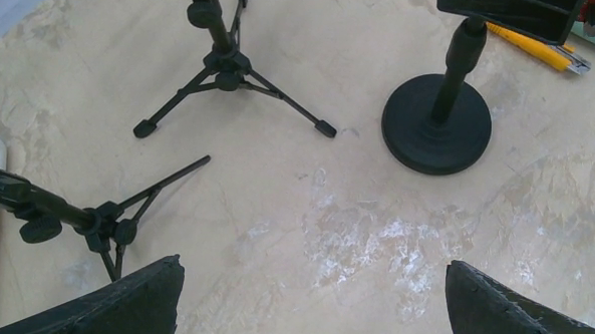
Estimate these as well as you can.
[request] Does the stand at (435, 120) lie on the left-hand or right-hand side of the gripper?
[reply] right
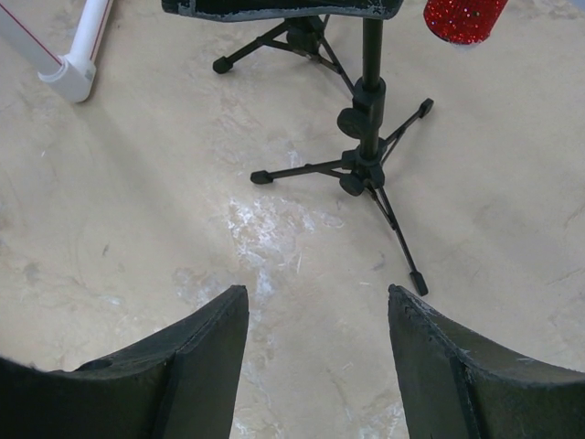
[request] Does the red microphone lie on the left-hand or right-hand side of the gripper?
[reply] right
